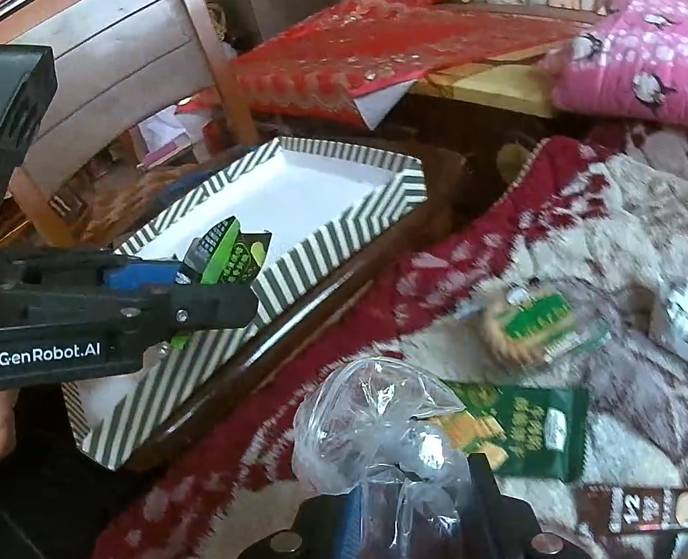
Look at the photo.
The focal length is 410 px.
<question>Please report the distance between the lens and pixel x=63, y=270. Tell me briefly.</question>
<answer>The camera is separated from pixel x=63, y=270 by 0.164 m.</answer>
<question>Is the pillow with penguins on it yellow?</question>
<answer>No, the pillow with penguins on it is pink.</answer>
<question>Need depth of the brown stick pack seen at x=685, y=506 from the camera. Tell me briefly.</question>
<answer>Along the camera's viewing axis, the brown stick pack seen at x=685, y=506 is 0.119 m out.</answer>
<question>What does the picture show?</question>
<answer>Black grippers hold packaged items near a striped tray and a red and white patterned blanket with other packets lying on it.</answer>
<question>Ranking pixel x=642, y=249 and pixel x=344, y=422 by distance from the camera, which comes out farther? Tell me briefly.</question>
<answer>Comparing how far pixel x=642, y=249 and pixel x=344, y=422 are from the camera, the farther is pixel x=642, y=249.</answer>
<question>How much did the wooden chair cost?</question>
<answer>Can't tell from the photo.</answer>
